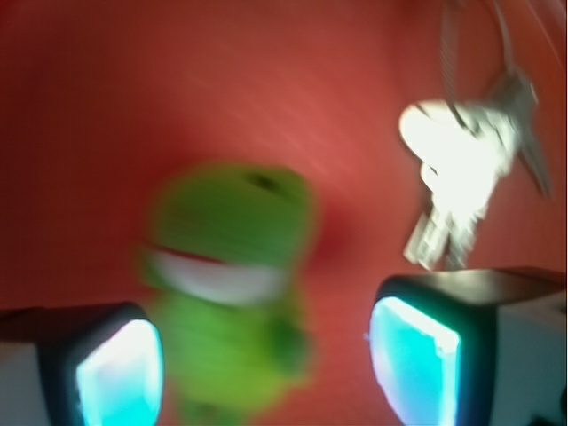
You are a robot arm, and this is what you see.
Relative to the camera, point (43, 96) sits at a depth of 7.6 cm.
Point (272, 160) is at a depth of 9.2 cm.
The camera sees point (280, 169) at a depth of 9.3 cm.
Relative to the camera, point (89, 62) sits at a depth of 7.6 cm.
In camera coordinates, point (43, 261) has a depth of 8.6 cm.
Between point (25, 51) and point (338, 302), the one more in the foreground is point (25, 51).
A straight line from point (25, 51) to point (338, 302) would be 12.6 cm long.
